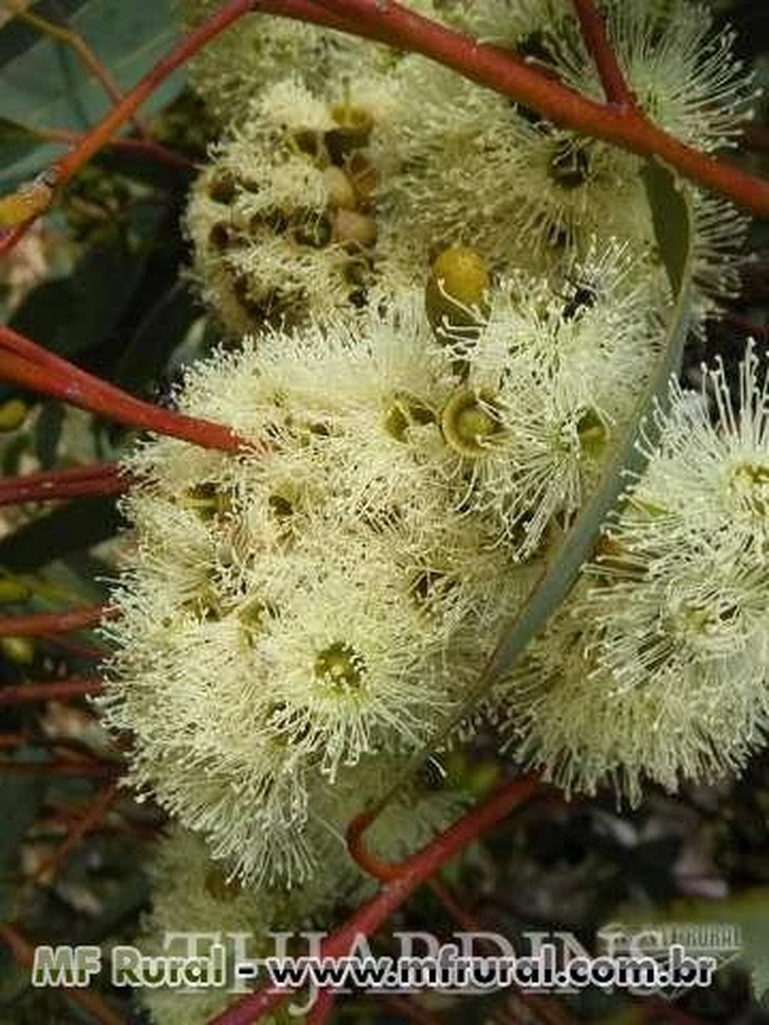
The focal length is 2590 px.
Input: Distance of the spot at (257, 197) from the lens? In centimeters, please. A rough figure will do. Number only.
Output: 40
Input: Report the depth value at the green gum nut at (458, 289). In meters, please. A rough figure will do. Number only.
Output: 0.34
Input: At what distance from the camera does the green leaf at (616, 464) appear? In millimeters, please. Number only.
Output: 310
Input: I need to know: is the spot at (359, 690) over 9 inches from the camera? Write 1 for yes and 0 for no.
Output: 1
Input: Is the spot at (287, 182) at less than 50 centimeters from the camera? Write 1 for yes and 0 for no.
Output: 1
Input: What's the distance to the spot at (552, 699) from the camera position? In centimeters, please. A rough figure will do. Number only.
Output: 35
